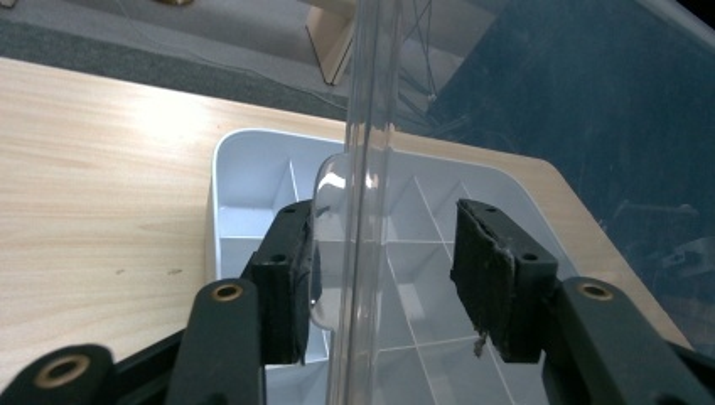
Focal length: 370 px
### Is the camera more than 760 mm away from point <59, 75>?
no

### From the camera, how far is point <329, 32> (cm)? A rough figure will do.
Estimated at 163 cm.

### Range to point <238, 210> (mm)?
It's 301 mm away.

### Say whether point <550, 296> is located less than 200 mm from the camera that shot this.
yes

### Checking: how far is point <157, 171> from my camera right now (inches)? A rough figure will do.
12 in.

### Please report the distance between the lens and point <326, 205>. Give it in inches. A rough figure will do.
Approximately 4 in.

